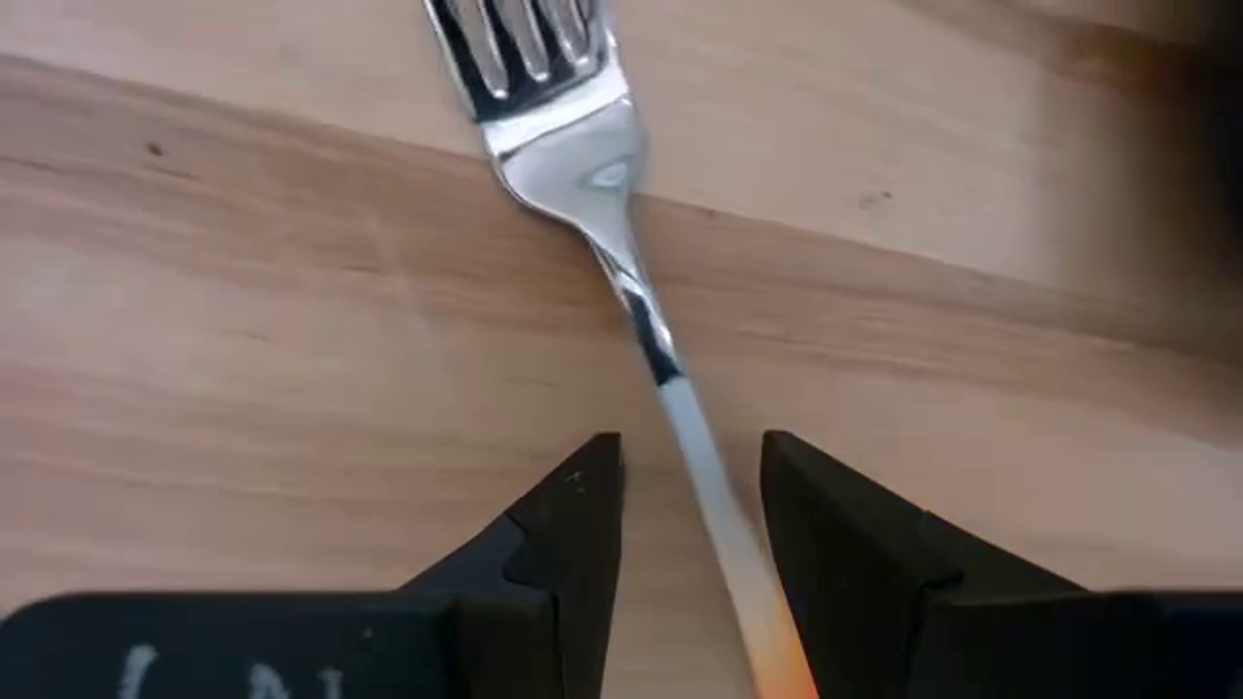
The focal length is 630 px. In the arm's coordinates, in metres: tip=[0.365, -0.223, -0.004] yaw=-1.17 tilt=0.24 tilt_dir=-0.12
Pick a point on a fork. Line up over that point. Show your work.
Fork: at (537, 74)
Spot straight below the gripper: (676, 452)
Error right in the image ≈ -0.024 m
Error up in the image ≈ 0.066 m
Image right, in the arm's axes = (cos(yaw), sin(yaw)) = (cos(-1.17), sin(-1.17)) = (0.390, -0.921)
Image up, in the arm's axes = (-sin(yaw), cos(yaw)) = (0.921, 0.390)
Move = error right × image right + error up × image up = -0.024 × (0.390, -0.921) + 0.066 × (0.921, 0.390) = (0.051, 0.048) m
New position = tip + move = (0.365, -0.223) + (0.051, 0.048) = (0.416, -0.175) m
Length of the move = √(0.051² + 0.048²) = 0.070 m
Lined up before moving (within 0.02 m)? 0.070 ≥ 0.02, so no
